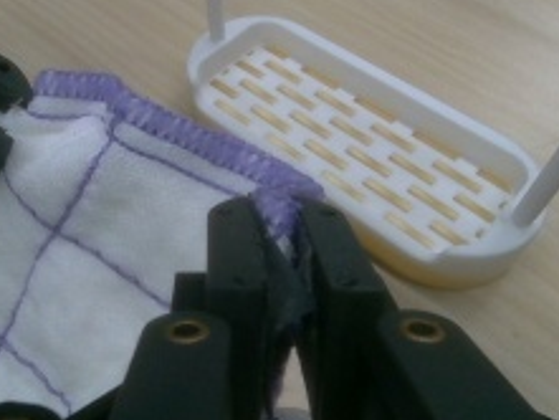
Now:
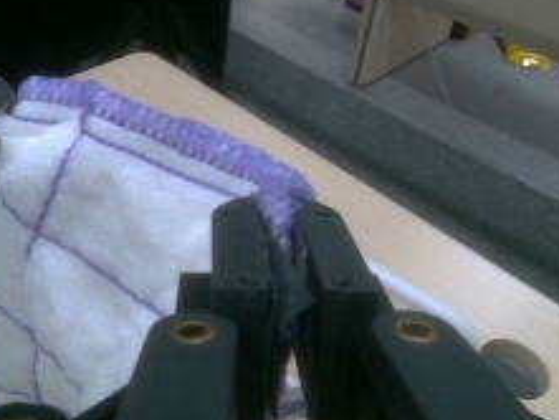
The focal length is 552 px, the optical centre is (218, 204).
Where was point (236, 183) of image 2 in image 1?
moved
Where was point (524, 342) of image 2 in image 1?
out of view
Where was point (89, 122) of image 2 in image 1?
moved
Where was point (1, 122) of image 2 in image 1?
moved
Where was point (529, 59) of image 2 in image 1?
out of view
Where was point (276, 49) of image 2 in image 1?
out of view
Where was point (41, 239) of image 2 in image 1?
moved
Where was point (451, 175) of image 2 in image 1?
out of view
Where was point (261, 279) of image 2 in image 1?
on the gripper
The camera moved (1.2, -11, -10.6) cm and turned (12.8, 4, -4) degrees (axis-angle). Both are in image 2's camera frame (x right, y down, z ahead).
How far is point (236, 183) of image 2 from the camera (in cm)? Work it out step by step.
Match in image 1: it moved, so can't triangulate
Estimated depth ≈ 10.9 cm
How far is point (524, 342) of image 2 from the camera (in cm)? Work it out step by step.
Match in image 1: out of view, so can't triangulate
Estimated depth ≈ 41.6 cm
